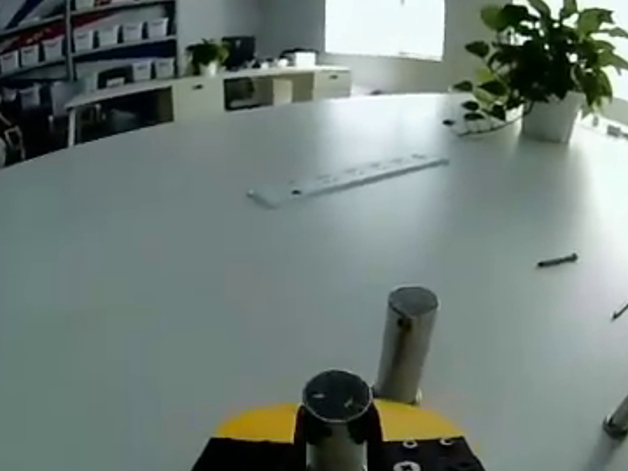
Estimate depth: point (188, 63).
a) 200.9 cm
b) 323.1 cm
b
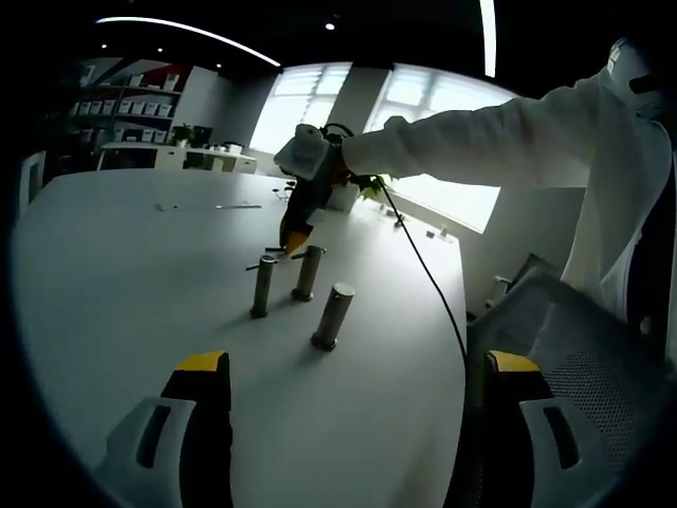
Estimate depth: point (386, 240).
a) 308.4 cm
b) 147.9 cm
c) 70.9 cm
c
